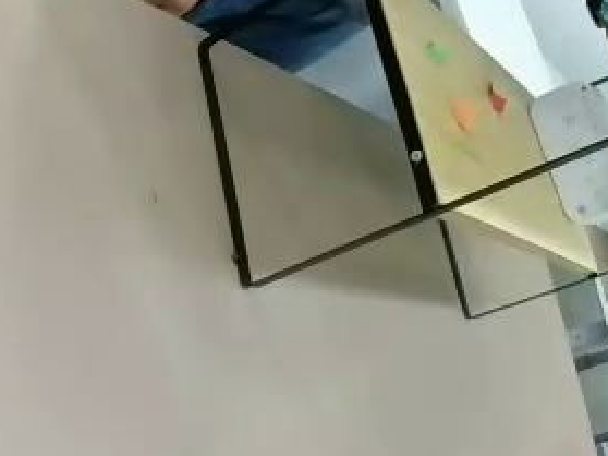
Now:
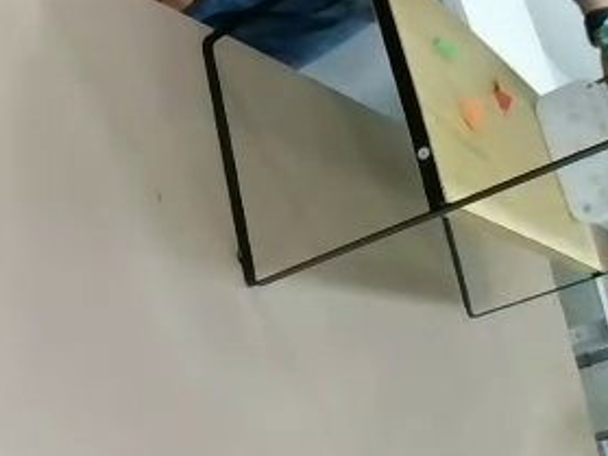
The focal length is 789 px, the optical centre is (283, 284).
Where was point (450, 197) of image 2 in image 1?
[442, 199]
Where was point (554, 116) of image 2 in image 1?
[549, 118]
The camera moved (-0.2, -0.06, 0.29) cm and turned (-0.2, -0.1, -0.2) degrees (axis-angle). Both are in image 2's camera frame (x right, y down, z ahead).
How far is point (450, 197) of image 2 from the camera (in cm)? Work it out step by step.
Match in image 1: (442, 199)
Lens distortion: small
Corrected for the turn = (442, 199) rotated by (0.2, 0.1, 0.2) degrees = (444, 197)
Shift in x = 444 - 450 = -6 px, too small to triangulate
Depth ≈ 47.3 cm
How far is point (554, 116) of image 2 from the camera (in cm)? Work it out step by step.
Match in image 1: (549, 118)
Lens distortion: too large to triangulate
Depth ≈ 74.2 cm
